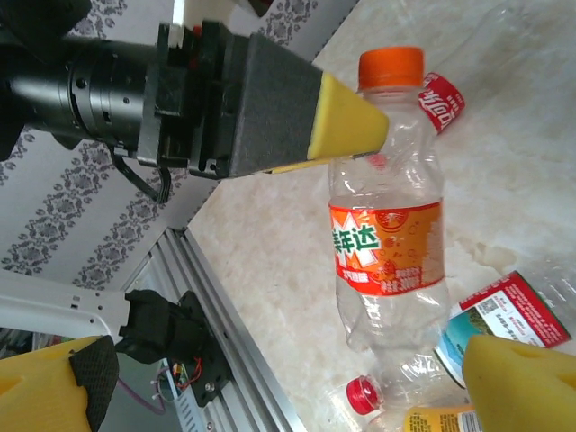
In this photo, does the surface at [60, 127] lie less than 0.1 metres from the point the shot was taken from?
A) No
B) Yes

A)

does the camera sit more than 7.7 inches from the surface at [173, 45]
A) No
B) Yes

A)

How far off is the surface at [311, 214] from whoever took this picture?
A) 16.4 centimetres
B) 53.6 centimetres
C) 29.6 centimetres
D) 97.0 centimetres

B)

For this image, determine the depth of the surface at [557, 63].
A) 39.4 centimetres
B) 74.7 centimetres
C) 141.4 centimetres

A)

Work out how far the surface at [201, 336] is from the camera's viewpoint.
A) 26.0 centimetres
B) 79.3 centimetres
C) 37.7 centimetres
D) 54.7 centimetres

D)

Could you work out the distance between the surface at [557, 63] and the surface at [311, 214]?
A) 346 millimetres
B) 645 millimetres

A)

